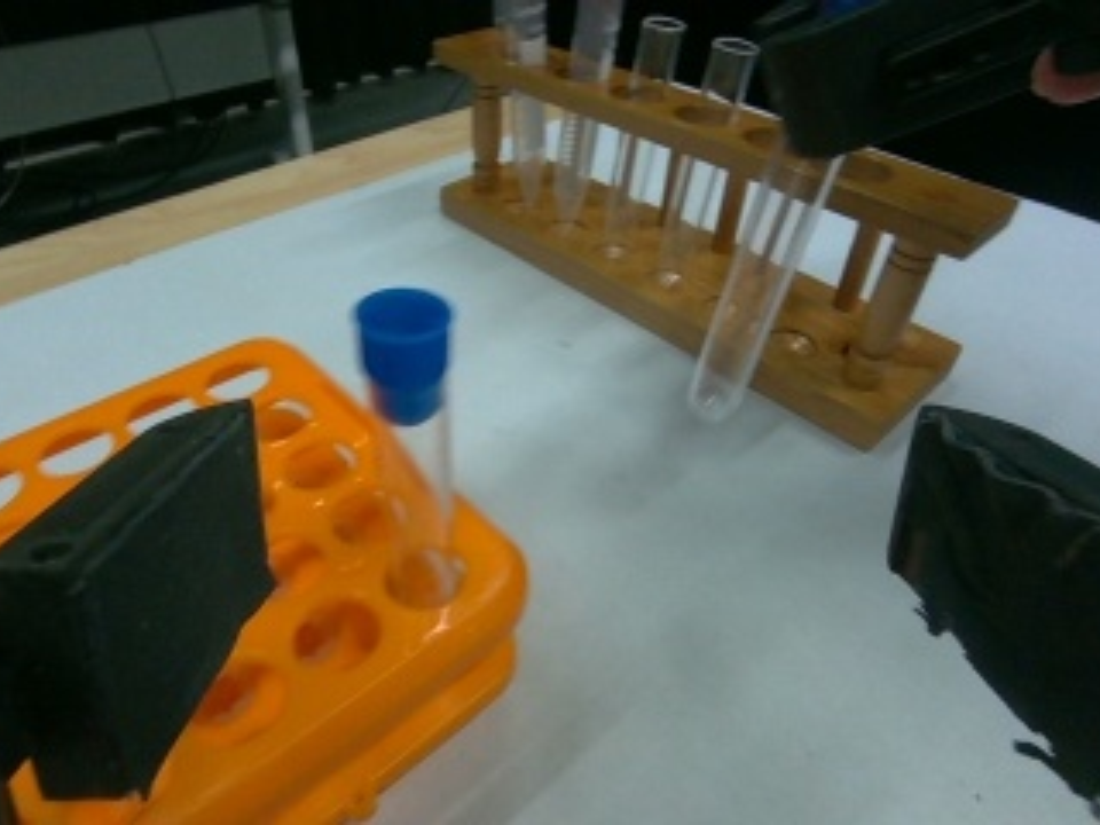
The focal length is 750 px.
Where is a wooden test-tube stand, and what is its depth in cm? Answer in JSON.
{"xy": [850, 369], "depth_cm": 26.6}
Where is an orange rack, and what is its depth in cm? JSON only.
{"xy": [359, 675], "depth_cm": 14.6}
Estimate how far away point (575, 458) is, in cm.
26.0
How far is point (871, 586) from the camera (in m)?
0.222
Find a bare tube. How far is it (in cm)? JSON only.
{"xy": [785, 214], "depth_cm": 15.0}
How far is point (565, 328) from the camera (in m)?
0.317
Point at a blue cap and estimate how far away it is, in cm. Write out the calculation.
Pixel: (403, 317)
Edge pixels: (402, 290), (402, 424)
Size in pixels = 424 − 290 = 134 px
Physical size ≈ 2.3 cm
Distance from the camera = focal length × physical size ÷ size in pixels = 750 × 2.3 ÷ 134 = 12.9 cm
